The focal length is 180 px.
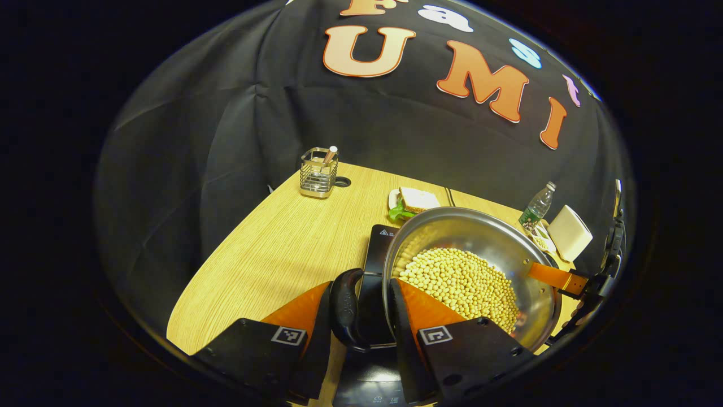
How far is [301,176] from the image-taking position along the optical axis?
1.322ft

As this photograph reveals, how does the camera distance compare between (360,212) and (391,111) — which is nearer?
(360,212)

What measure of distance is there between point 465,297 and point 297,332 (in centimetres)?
19.8

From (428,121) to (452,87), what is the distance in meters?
0.184

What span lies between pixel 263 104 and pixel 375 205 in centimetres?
64.6

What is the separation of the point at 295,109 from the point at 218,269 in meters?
0.694

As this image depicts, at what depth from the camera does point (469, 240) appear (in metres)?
0.237

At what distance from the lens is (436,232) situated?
22.7 cm

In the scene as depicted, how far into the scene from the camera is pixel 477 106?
0.451m

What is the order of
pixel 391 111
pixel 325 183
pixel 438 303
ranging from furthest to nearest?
pixel 391 111 → pixel 325 183 → pixel 438 303

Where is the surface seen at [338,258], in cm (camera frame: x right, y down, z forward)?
(-3.8, 9.8, 29.0)

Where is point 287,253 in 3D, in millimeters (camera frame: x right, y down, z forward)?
(-123, 89, 277)

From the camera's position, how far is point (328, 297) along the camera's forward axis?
0.110 m

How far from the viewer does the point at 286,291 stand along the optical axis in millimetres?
216

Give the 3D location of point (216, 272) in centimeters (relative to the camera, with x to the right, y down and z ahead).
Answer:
(-23.3, 12.0, 20.2)

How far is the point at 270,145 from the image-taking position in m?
0.667

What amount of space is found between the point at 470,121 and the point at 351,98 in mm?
441

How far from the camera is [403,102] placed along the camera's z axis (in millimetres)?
511

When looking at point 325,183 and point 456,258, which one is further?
point 325,183

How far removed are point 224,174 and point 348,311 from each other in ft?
2.292

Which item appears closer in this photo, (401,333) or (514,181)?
(401,333)

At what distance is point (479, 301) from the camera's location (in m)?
0.162

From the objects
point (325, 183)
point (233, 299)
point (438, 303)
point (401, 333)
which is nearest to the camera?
point (401, 333)
